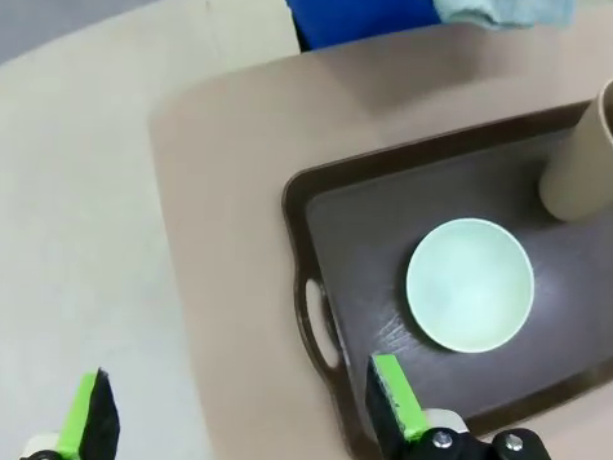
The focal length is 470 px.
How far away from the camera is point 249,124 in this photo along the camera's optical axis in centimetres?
49.7

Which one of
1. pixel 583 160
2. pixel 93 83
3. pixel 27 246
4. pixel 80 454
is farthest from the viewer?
pixel 93 83

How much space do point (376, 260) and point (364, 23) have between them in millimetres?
295

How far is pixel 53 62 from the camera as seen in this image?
1597 millimetres

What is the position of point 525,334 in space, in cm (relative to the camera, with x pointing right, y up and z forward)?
(21.5, -10.0, 41.7)

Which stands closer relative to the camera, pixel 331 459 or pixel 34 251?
pixel 331 459

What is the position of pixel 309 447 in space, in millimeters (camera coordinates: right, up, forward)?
(5, -205, 410)

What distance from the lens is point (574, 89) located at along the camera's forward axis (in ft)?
1.596

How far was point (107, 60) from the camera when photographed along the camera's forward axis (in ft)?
5.167

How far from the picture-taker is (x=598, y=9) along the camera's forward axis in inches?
20.35

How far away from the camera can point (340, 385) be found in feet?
1.334

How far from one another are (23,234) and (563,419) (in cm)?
160.1

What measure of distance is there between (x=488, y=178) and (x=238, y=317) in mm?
290

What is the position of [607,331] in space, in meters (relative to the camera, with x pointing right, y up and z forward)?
(0.315, -0.104, 0.412)

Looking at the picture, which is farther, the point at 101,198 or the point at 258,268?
the point at 101,198

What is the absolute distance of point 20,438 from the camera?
1.224 metres

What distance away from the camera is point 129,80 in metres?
1.541

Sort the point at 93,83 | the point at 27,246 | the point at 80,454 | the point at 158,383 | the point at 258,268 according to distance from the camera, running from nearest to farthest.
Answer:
the point at 80,454 → the point at 258,268 → the point at 158,383 → the point at 27,246 → the point at 93,83

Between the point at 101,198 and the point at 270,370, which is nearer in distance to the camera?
the point at 270,370

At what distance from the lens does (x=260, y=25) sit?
156.1 cm

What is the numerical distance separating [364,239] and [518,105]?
240 mm

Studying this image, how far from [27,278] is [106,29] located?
3.292 ft

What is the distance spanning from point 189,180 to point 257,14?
4.309 ft
